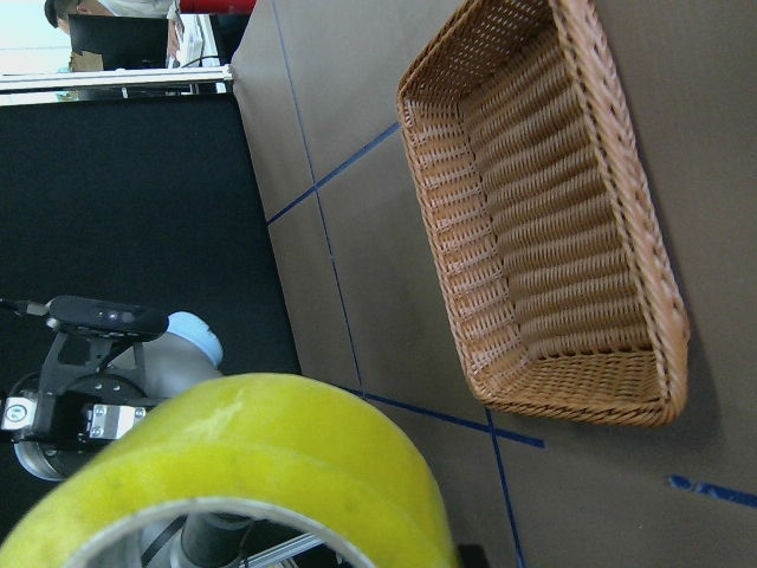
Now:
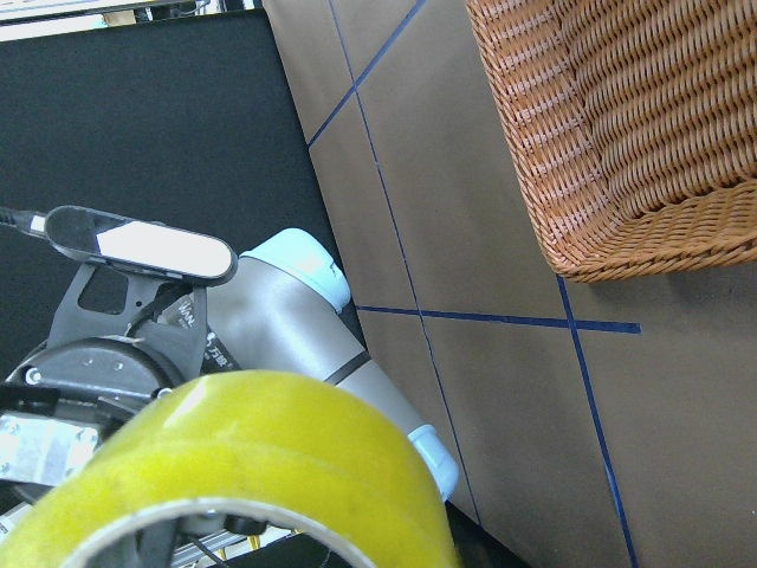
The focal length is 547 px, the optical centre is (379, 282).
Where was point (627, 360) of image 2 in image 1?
[534, 469]
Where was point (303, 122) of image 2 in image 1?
[264, 201]
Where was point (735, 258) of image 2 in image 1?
[601, 419]
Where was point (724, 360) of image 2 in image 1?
[603, 481]
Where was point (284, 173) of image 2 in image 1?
[242, 246]
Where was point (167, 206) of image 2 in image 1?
[126, 273]
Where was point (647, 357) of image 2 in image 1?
[549, 469]
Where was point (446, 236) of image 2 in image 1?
[390, 333]
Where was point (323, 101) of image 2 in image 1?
[285, 189]
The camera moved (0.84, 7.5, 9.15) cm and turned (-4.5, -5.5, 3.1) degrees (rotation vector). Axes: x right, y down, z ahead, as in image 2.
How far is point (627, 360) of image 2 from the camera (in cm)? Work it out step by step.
Match in image 1: (534, 469)
Lens distortion: small
With the camera's turn undone = (534, 469) rotated by (4.5, 5.5, -3.1) degrees = (597, 417)
Disparity in y = 417 − 360 = 57 px
Pixels from centre = 417 − 282 = 135 px
Depth = (focal length × move down − pixels from centre × move ahead) / disparity = (547 × 7.5 − 135 × 9.15) / 57 = (4102.5 − 1235.25) / 57 = 2867.25 / 57 = 50.3 cm
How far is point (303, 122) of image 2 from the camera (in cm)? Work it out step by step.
Match in image 1: (264, 201)
Lens distortion: small
With the camera's turn undone = (264, 201) rotated by (4.5, 5.5, -3.1) degrees = (311, 163)
Disparity in y = 163 − 122 = 41 px
Pixels from centre = 163 − 282 = -119 px
Depth = (focal length × move down − pixels from centre × move ahead) / disparity = (547 × 7.5 − (-119) × 9.15) / 41 = (4102.5 − (-1088.85)) / 41 = 5191.35 / 41 = 126.6 cm
